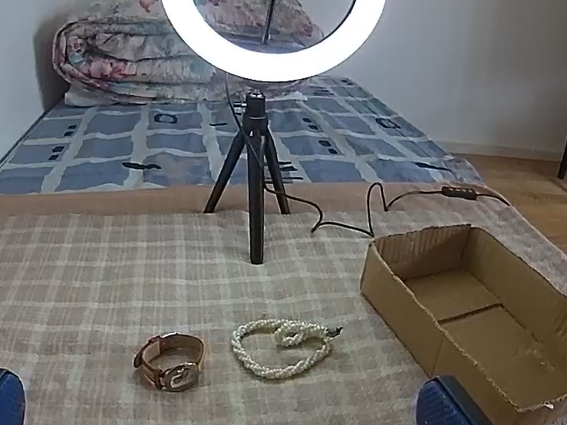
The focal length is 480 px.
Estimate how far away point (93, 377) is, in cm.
40.3
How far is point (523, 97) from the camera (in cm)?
180.4
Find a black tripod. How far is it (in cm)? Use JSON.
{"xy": [251, 129], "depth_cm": 57.1}
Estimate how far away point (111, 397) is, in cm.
38.5
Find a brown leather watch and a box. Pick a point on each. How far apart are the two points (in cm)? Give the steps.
Brown leather watch: pixel (174, 378), depth ≈ 39.4 cm
Box: pixel (473, 312), depth ≈ 47.2 cm
Gap across the image ≈ 32.6 cm
Depth gap = 47.2 − 39.4 = 7.8 cm
Straight-line distance = √(gap across the image² + depth gap²) = √(32.6² + 7.8²) = 33.5 cm
